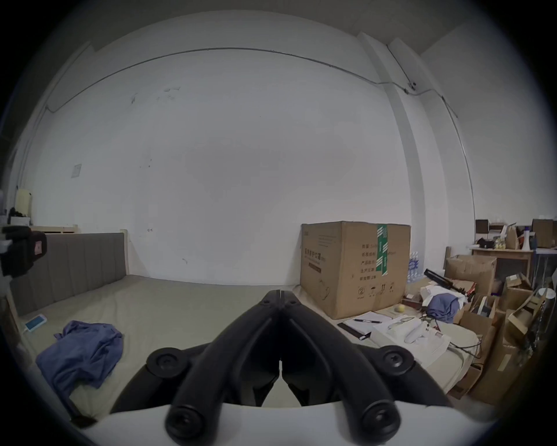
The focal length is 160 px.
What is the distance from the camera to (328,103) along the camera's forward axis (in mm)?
1462

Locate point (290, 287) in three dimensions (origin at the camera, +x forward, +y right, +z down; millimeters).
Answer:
(1208, 95, 496)

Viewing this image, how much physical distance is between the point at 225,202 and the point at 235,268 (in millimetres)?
515

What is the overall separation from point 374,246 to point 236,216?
3.158 ft

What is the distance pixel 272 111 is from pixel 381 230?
1363 millimetres

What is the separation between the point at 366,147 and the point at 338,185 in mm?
658

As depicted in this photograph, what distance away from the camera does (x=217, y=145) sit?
122.0cm

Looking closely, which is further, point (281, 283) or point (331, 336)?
point (281, 283)

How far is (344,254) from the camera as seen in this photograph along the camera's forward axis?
720 millimetres

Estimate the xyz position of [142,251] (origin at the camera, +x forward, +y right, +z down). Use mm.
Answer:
(1062, -1139, 231)

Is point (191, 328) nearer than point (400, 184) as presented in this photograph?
Yes

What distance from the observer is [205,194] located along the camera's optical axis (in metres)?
1.195

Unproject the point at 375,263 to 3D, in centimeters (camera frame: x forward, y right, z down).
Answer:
(74.8, 50.6, 20.9)

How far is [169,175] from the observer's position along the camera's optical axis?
3.721 feet

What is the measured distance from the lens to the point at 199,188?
1.185m

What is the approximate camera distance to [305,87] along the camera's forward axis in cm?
141.6

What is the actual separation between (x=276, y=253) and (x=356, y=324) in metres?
0.805

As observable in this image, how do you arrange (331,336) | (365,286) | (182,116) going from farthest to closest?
(182,116) → (365,286) → (331,336)

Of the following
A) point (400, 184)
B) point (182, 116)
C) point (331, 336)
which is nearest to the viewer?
point (331, 336)

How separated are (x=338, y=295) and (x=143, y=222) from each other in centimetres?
149.5

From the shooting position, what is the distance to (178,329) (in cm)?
50.7

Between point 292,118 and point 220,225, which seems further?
point 292,118

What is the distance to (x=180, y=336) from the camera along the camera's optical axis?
466mm
